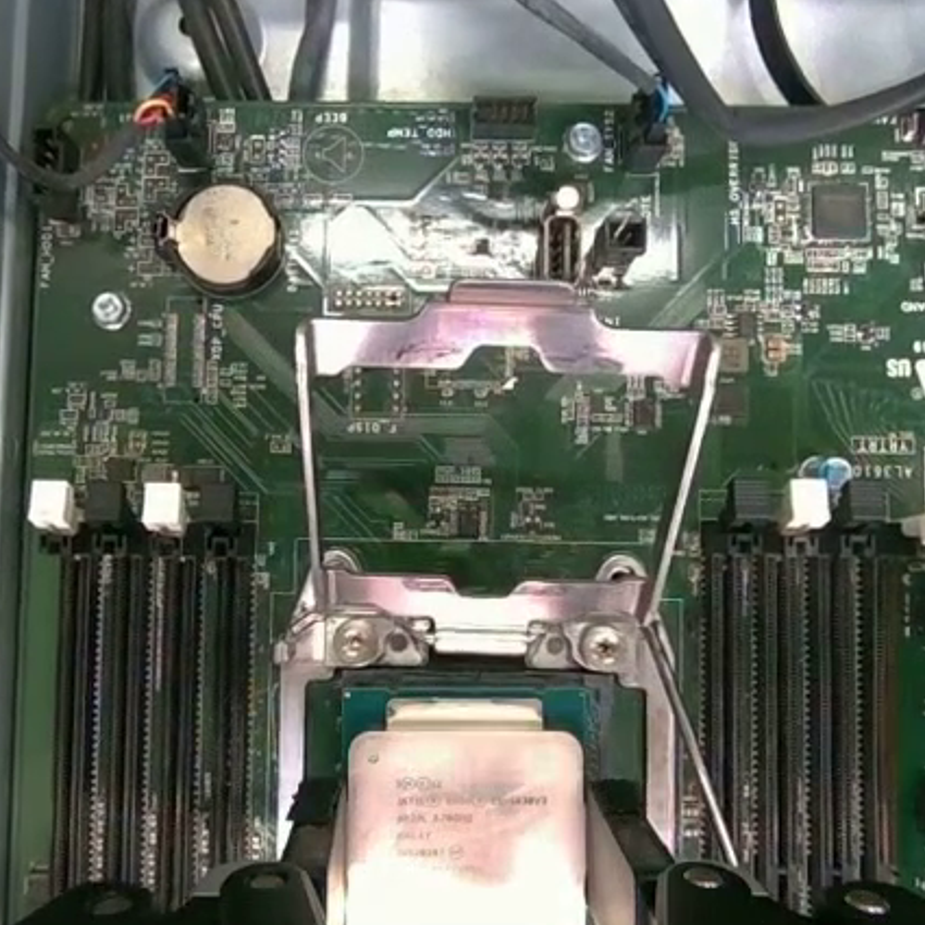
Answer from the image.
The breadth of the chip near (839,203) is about 1.1 centimeters.
